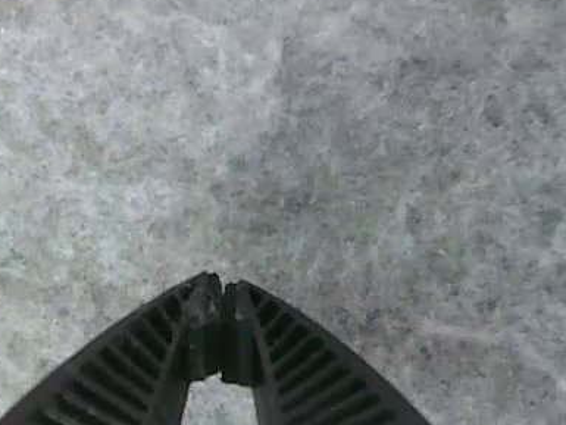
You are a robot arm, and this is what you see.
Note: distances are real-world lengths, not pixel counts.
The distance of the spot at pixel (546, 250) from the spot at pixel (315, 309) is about 4.5 centimeters.
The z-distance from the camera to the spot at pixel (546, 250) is 12.5 centimeters.
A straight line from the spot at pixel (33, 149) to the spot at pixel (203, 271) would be 4.4 centimeters long.
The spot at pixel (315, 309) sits 13.1 centimeters from the camera.
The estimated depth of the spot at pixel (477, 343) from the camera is 12.7 centimeters.
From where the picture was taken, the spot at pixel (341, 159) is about 12.9 centimeters away.
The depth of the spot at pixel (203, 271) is 13.4 centimeters.
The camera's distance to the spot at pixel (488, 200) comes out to 12.6 centimeters.
